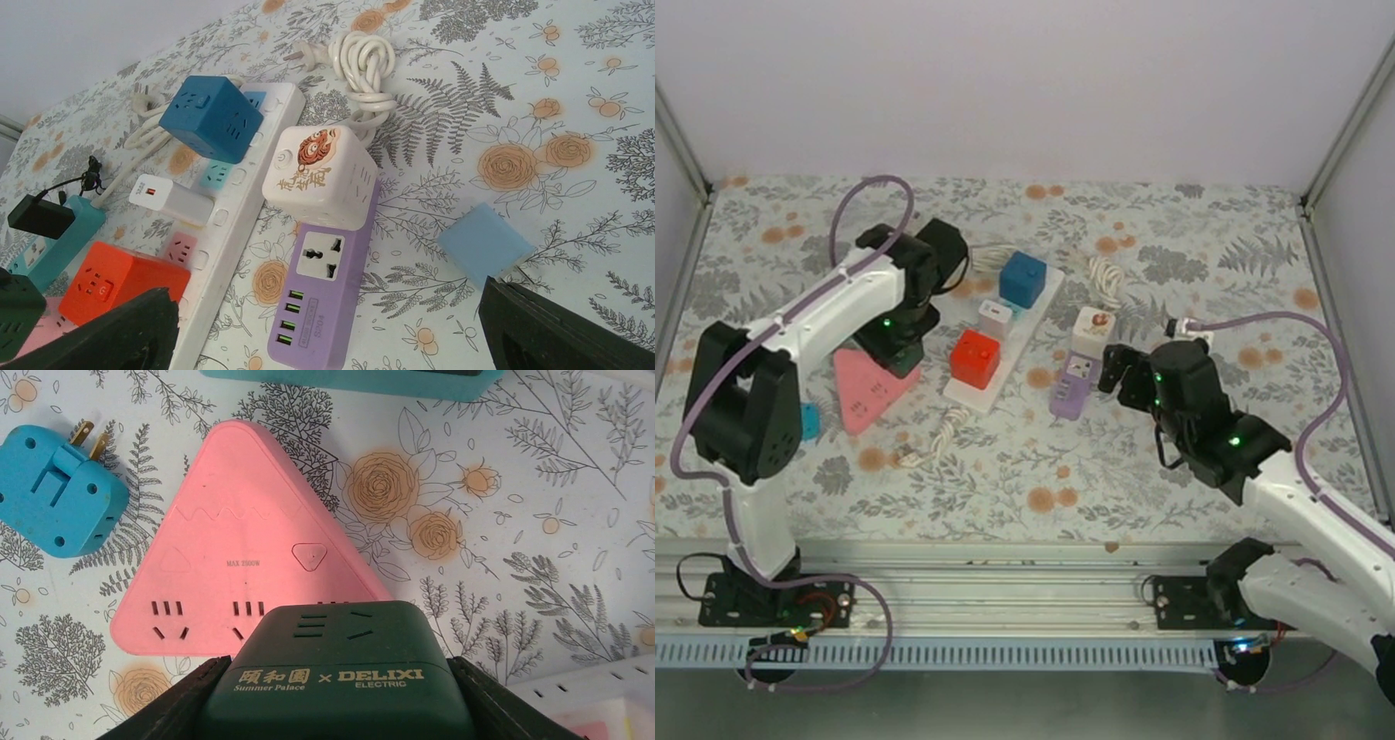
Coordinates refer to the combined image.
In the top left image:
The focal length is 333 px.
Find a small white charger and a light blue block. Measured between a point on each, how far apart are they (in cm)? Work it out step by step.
Small white charger: pixel (166, 199), depth: about 27.2 cm
Light blue block: pixel (485, 243), depth: about 21.0 cm
Difference in the image plane: about 23.5 cm
Depth difference = 27.2 - 21.0 = 6.2 cm
Straight-line distance = sqrt(difference in the image plane^2 + depth difference^2) = sqrt(23.5^2 + 6.2^2) = 24.3 cm
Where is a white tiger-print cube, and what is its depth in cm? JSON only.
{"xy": [317, 177], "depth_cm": 20.4}
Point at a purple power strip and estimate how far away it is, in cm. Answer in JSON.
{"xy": [332, 286], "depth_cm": 23.5}
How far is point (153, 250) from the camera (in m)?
0.370
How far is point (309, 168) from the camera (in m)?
0.210
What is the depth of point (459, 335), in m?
0.217
